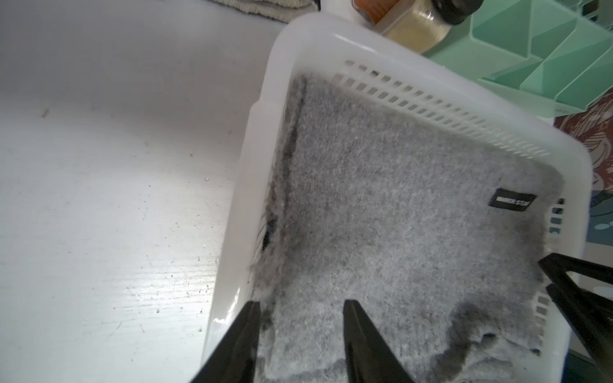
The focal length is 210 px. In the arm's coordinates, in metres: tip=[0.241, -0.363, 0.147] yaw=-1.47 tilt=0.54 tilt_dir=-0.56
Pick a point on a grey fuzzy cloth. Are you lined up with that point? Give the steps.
Grey fuzzy cloth: pixel (390, 234)
Where the gripper would land: (258, 233)
Offset right in the image ≈ 0.081 m
Offset up in the image ≈ 0.015 m
Image right, in the arm's axes = (cos(yaw), sin(yaw)) = (cos(-1.47), sin(-1.47)) = (0.101, -0.995)
Image up, in the arm's axes = (-sin(yaw), cos(yaw)) = (0.995, 0.101)
Move = offset right × image right + offset up × image up = 0.081 × (0.101, -0.995) + 0.015 × (0.995, 0.101) = (0.023, -0.079) m
Target = tip + move = (0.241, -0.363) + (0.023, -0.079) = (0.264, -0.442) m
Distance to move = √(0.023² + (-0.079)²) = 0.082 m
Lined up (within 0.02 m)? 0.082 ≥ 0.02, so no
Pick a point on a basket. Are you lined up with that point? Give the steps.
Basket: pixel (324, 45)
Where the gripper would land: (258, 233)
Offset right in the image ≈ 0.025 m
Offset up in the image ≈ 0.127 m
Image right, in the arm's axes = (cos(yaw), sin(yaw)) = (cos(-1.47), sin(-1.47)) = (0.101, -0.995)
Image up, in the arm's axes = (-sin(yaw), cos(yaw)) = (0.995, 0.101)
Move = offset right × image right + offset up × image up = 0.025 × (0.101, -0.995) + 0.127 × (0.995, 0.101) = (0.129, -0.012) m
Target = tip + move = (0.241, -0.363) + (0.129, -0.012) = (0.370, -0.375) m
Distance to move = √(0.129² + (-0.012)²) = 0.130 m
Lined up (within 0.02 m)? 0.130 ≥ 0.02, so no
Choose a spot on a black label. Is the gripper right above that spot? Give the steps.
Black label: pixel (507, 200)
Where the gripper would land: (258, 233)
Offset right in the image ≈ 0.213 m
Offset up in the image ≈ 0.033 m
Image right, in the arm's axes = (cos(yaw), sin(yaw)) = (cos(-1.47), sin(-1.47)) = (0.101, -0.995)
Image up, in the arm's axes = (-sin(yaw), cos(yaw)) = (0.995, 0.101)
Move = offset right × image right + offset up × image up = 0.213 × (0.101, -0.995) + 0.033 × (0.995, 0.101) = (0.054, -0.209) m
Target = tip + move = (0.241, -0.363) + (0.054, -0.209) = (0.295, -0.572) m
Distance to move = √(0.054² + (-0.209)²) = 0.216 m
Lined up (within 0.02 m)? 0.216 ≥ 0.02, so no
